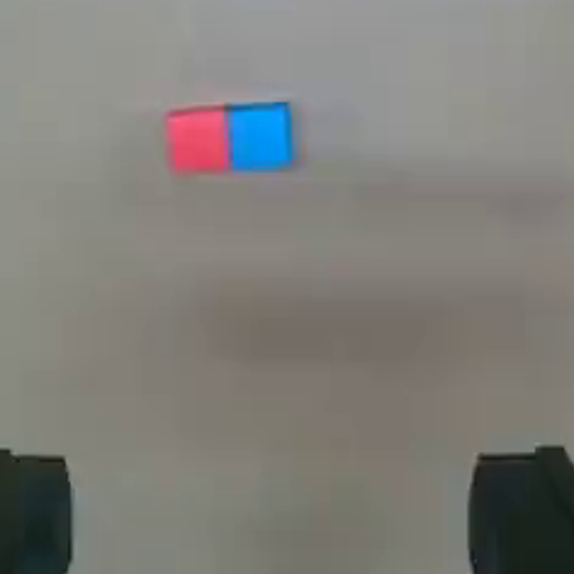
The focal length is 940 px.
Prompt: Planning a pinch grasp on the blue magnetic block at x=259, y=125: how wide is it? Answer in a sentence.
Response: The estimated width of the blue magnetic block at x=259, y=125 is 3.7 centimetres.

